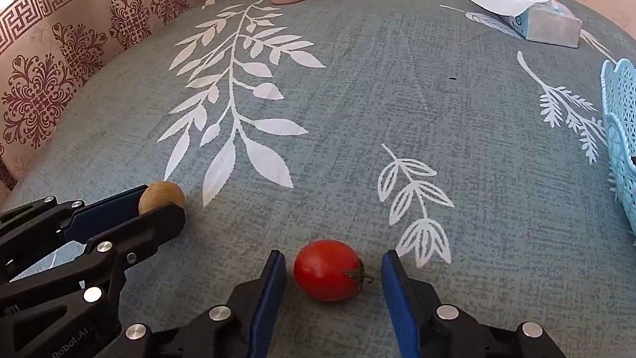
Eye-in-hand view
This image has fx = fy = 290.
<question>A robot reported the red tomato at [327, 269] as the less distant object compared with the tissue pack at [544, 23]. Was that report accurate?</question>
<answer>yes</answer>
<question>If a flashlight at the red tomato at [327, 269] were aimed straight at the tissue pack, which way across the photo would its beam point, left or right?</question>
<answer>right</answer>
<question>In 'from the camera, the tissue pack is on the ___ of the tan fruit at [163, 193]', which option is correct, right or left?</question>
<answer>right</answer>
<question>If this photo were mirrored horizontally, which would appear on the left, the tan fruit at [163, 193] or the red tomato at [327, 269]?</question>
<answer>the red tomato</answer>
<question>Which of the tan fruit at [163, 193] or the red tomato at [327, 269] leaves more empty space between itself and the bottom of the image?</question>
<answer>the tan fruit</answer>
